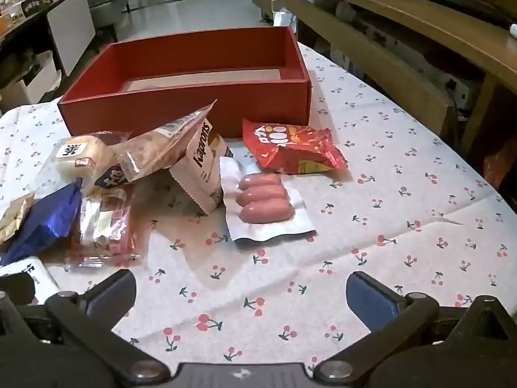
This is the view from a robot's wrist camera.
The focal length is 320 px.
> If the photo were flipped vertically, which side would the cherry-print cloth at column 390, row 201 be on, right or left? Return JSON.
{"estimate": "right"}
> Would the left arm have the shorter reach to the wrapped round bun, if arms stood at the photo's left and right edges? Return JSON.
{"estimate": "yes"}
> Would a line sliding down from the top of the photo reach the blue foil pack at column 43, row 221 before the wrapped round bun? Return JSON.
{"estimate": "no"}
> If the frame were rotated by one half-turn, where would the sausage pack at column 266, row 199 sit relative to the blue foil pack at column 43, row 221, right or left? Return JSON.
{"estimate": "left"}
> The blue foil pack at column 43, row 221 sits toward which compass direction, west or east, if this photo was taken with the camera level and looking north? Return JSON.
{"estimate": "west"}
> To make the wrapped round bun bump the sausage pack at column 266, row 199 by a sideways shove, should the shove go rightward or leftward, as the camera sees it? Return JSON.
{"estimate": "rightward"}
